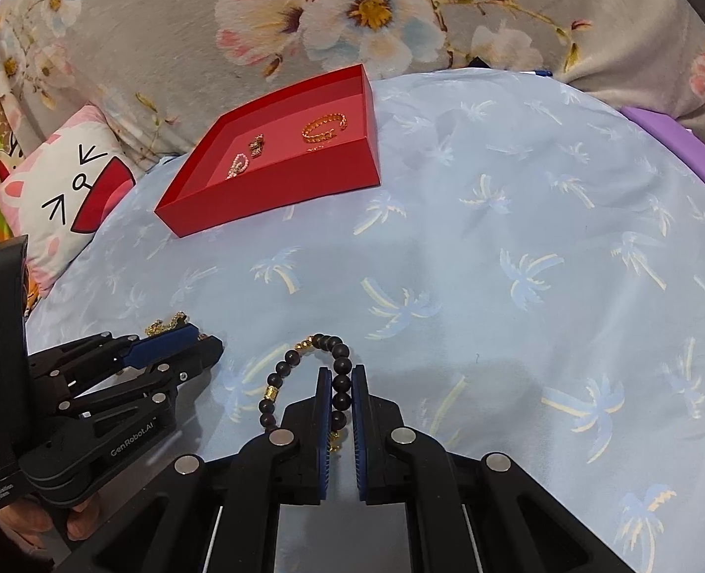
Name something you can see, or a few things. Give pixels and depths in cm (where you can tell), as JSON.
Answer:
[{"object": "tray", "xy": [282, 198], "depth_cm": 27.3}, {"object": "cat-face pillow", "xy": [68, 187]}, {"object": "dark bead bracelet", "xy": [274, 390]}]

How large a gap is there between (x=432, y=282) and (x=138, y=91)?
2.246ft

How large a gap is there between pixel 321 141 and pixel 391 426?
0.338m

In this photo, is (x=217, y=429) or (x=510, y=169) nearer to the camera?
(x=217, y=429)

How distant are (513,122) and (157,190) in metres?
0.574

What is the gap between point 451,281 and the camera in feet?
0.574

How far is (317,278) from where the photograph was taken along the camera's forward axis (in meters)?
0.206

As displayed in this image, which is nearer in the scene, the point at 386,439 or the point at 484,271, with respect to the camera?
the point at 386,439

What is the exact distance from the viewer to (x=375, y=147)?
0.882ft

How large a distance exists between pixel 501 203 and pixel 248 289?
0.201 meters

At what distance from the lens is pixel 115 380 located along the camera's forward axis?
19.2cm

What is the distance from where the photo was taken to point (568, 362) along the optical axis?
121mm

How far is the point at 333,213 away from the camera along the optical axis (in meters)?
0.252

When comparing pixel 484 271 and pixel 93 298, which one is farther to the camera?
pixel 93 298

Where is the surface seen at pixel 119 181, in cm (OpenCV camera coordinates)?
(-50.2, -23.7, 49.4)

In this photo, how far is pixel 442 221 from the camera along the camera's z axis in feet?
0.694

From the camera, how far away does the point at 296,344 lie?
6.85 inches

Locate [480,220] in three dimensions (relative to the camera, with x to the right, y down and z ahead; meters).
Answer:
(0.091, -0.047, 0.202)
